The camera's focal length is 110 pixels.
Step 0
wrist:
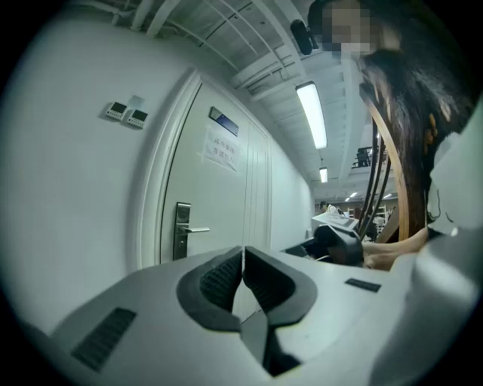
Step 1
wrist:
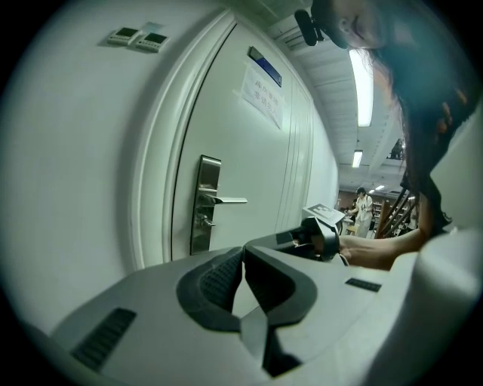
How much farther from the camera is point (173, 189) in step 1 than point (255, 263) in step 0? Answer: 20.1 cm
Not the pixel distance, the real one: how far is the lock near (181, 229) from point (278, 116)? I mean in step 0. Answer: 191.8 cm
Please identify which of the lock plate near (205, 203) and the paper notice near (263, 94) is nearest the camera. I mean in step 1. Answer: the lock plate
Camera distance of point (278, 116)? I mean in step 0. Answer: 154.0 cm
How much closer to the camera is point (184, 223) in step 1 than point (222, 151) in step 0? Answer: 42.5 cm
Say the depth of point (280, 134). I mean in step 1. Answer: 57.9 cm
